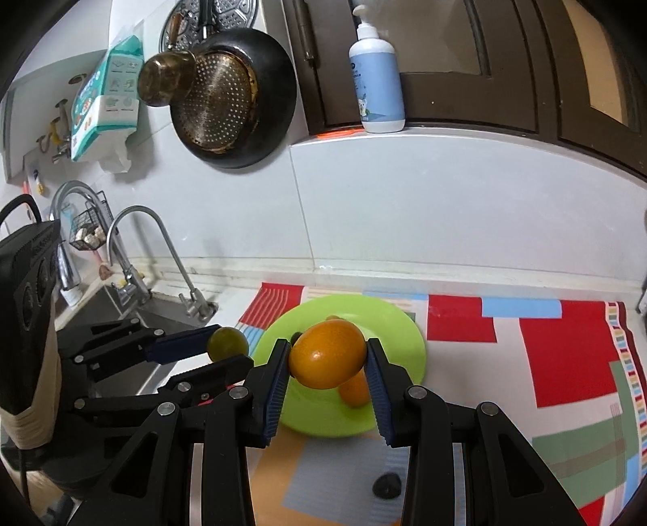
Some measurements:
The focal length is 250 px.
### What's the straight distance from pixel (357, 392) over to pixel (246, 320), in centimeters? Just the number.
22.4

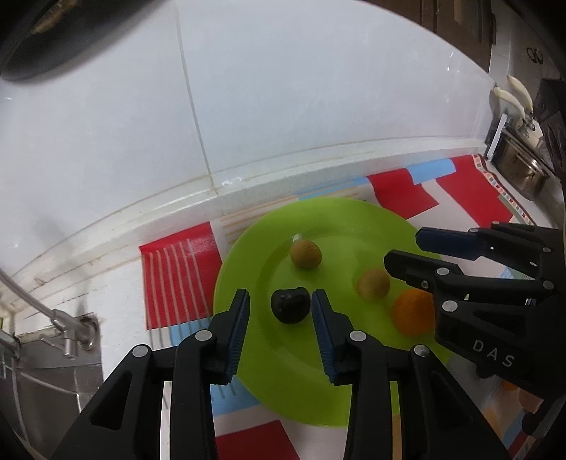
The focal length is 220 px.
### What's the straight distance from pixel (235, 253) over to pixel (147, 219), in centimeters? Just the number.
10.5

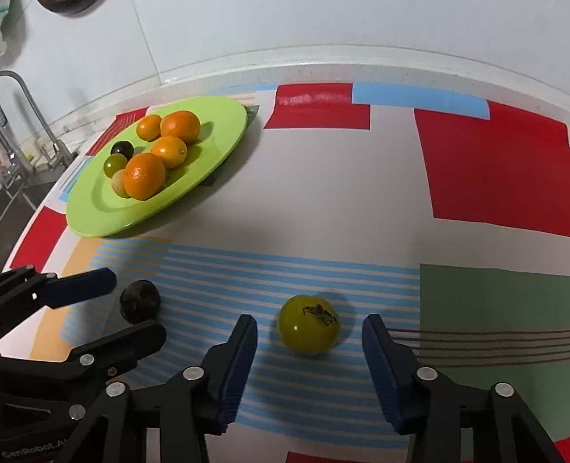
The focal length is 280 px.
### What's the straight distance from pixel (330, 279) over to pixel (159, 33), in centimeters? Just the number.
37.4

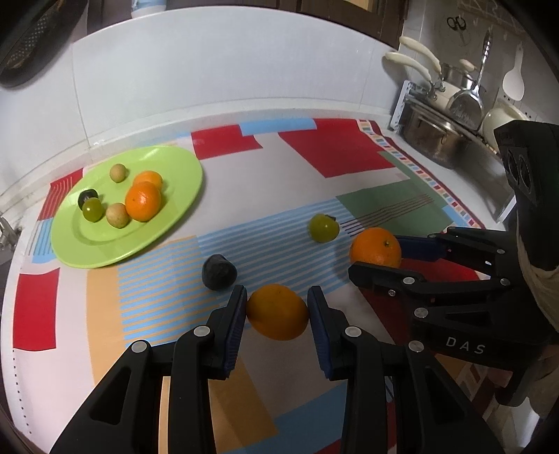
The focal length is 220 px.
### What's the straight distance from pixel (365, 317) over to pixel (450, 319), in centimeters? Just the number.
9.3

